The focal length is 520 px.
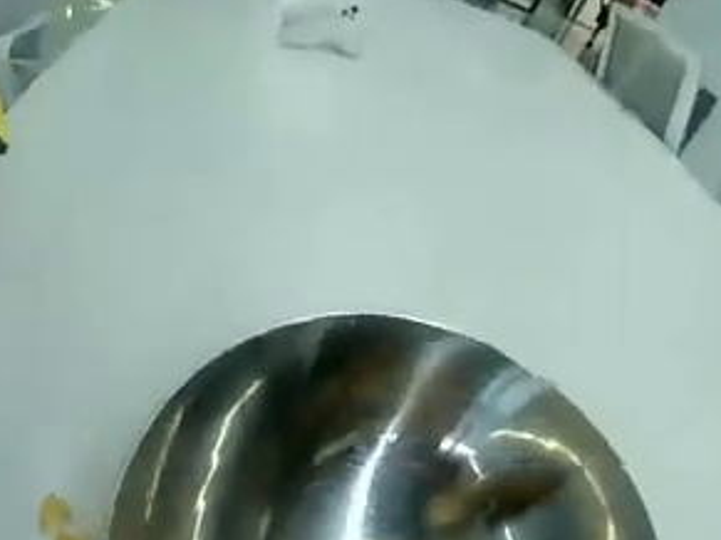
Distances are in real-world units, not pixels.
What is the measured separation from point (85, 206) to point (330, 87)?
36.0 centimetres

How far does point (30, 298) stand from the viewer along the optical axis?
268mm

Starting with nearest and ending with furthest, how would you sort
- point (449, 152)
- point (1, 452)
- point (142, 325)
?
point (1, 452) → point (142, 325) → point (449, 152)

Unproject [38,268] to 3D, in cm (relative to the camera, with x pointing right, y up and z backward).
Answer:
(-20.2, 1.1, -28.6)

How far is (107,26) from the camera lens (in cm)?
62.7

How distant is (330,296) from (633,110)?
129.5cm

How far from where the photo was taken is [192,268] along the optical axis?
323 mm

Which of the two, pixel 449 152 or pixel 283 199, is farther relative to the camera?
pixel 449 152

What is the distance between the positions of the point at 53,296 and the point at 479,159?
46.6cm

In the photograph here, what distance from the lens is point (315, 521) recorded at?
0.188m

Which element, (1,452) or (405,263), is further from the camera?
(405,263)

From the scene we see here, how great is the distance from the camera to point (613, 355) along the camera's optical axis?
398 millimetres

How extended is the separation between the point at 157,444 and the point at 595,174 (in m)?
0.728

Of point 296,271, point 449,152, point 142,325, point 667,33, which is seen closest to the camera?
point 142,325

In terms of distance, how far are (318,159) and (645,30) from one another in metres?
1.161

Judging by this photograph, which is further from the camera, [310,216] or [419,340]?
[310,216]

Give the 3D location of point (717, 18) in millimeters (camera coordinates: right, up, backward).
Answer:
(1975, 1605, -2255)

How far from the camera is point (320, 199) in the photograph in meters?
0.421

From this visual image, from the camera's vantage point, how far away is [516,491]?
186mm

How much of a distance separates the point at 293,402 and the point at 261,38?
0.652m

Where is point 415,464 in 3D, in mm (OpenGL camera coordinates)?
(22, -78, -200)

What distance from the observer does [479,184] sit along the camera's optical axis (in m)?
0.536

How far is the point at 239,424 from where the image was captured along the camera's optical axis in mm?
170
